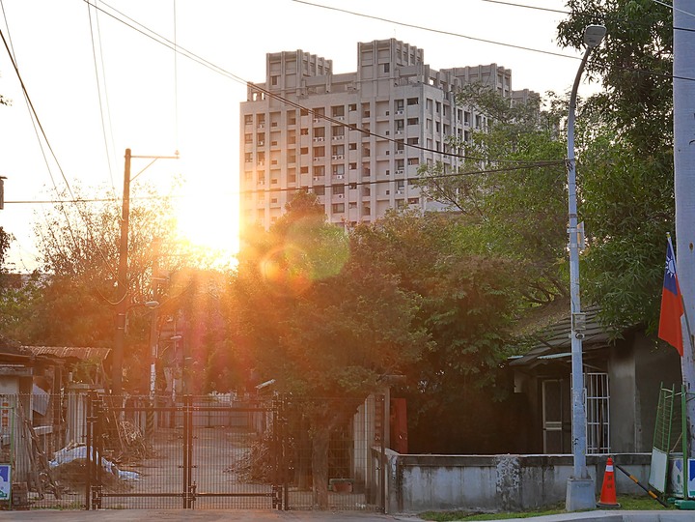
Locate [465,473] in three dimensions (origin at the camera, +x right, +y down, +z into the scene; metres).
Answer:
(2.21, 3.97, 20.22)

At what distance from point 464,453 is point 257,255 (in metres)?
7.62

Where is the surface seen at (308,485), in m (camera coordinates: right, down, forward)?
(-0.90, 5.19, 24.98)

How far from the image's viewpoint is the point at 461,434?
2661 centimetres

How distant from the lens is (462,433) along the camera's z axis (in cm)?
2662

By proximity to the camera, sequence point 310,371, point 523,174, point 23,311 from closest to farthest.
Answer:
point 310,371 < point 523,174 < point 23,311

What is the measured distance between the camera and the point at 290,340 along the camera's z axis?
21328 millimetres

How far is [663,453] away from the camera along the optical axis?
19.8 metres

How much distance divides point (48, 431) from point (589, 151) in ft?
78.8

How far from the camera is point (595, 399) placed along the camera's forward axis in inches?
1014

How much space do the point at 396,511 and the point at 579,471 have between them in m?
3.45

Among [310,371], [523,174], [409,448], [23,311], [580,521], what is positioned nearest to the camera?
[580,521]

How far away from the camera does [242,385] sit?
69375mm

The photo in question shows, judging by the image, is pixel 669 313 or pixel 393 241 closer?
pixel 669 313

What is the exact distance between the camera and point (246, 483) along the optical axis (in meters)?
27.6

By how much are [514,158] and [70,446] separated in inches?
978

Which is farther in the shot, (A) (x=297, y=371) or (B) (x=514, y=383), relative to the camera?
(B) (x=514, y=383)

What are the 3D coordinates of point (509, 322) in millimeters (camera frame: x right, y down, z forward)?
(4013, 1521, 26797)

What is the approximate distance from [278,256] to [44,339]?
1406 inches

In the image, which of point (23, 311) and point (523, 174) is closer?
point (523, 174)

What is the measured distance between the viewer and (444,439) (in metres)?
26.7

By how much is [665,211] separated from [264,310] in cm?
907

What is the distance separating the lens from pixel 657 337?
2359 centimetres
